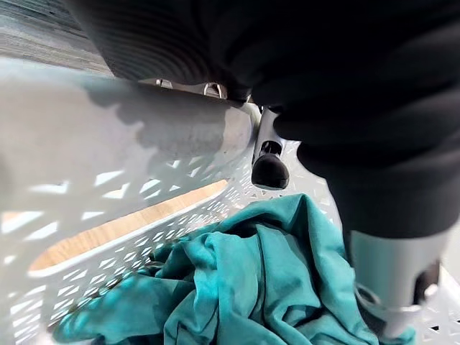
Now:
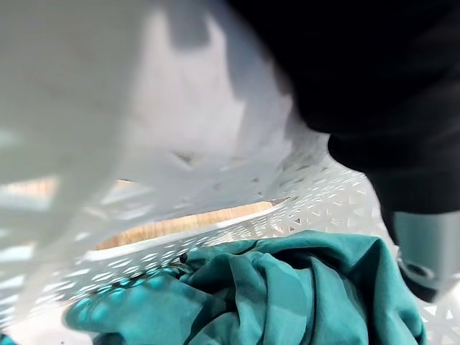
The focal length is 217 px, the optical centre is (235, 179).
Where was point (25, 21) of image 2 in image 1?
out of view
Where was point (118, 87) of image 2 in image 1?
out of view
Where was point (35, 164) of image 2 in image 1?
out of view
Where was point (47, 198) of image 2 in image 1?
out of view
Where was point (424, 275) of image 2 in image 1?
on the gripper
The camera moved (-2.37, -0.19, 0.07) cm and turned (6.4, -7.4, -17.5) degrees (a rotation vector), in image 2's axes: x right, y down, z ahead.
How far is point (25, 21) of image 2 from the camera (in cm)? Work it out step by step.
In image 1: out of view, so can't triangulate
Estimated depth ≈ 2.4 cm
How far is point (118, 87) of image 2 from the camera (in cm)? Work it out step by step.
In image 1: out of view, so can't triangulate
Estimated depth ≈ 3.9 cm
